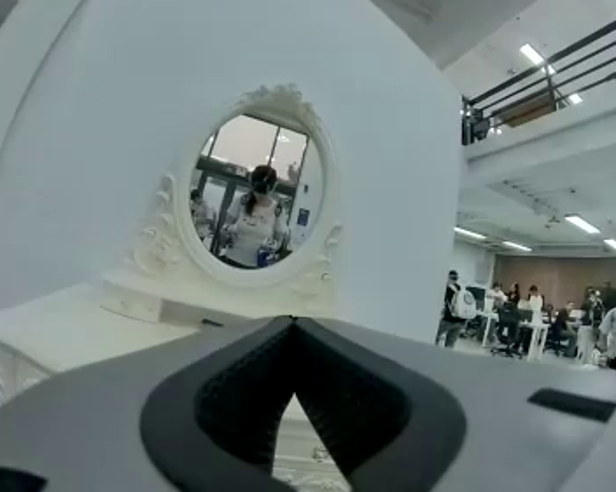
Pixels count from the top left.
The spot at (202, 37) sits 74 cm from the camera.
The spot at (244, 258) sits 86 cm from the camera.
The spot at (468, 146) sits 325 cm from the camera.
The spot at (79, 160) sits 66 cm from the camera.
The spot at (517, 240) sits 525 cm from the camera.
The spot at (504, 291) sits 575 cm from the camera.
